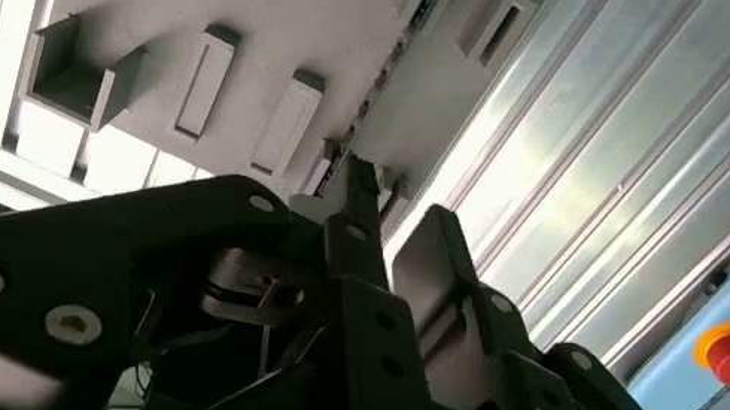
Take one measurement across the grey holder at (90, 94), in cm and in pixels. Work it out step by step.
Actual size: about 4.9 cm
Edge pixels: (31, 47), (130, 95)
Size in the image = sqrt((130 - 31)^2 + (95 - 47)^2) = 110 px
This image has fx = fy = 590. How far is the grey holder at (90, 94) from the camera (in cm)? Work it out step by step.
Depth = focal length * actual size / size in the image = 590 * 4.9 / 110 = 26.3 cm
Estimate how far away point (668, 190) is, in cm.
33.2
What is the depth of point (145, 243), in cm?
9.1
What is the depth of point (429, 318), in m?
0.135
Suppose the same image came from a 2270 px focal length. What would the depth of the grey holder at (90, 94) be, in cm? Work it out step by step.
Depth = focal length * actual size / size in the image = 2270 * 4.9 / 110 = 101.1 cm
